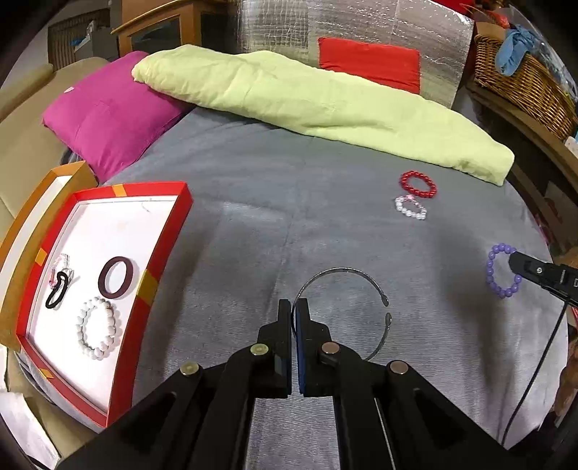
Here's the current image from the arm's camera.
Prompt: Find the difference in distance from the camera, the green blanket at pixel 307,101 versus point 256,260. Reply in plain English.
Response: 4.4 in more distance.

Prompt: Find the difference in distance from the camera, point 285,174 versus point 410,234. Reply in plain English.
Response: 2.3 in more distance.

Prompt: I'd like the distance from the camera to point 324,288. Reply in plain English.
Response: Approximately 7.7 in.

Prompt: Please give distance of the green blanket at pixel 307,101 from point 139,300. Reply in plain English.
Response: roughly 14.9 in

